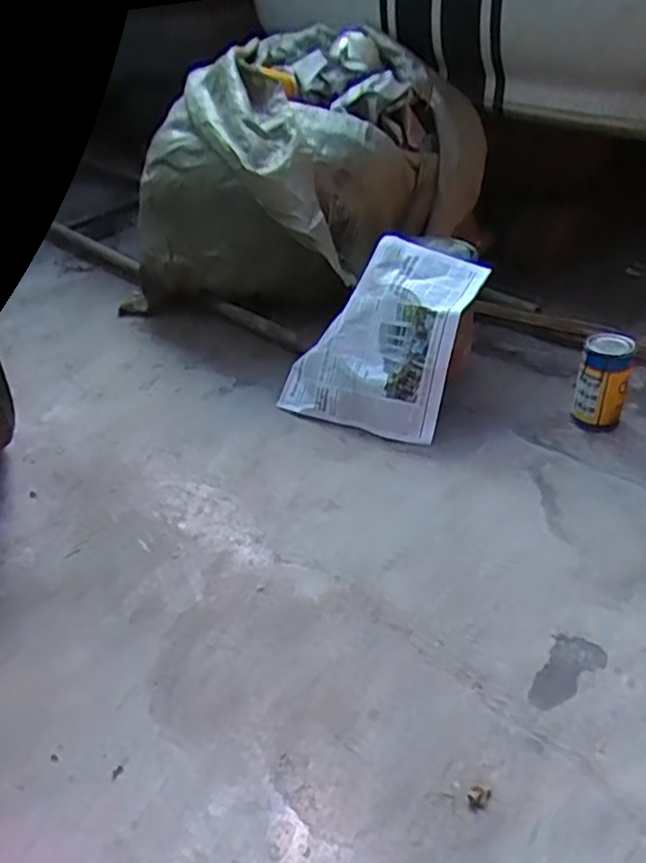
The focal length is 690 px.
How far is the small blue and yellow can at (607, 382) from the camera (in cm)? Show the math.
Opposite edges: (613, 333), (592, 430)
True size ≈ 14.8 cm
Apparent size = √((613 − 592)² + (430 − 333)²) = 99 px
Depth = focal length × true size ÷ apparent size = 690 × 14.8 ÷ 99 = 103.2 cm
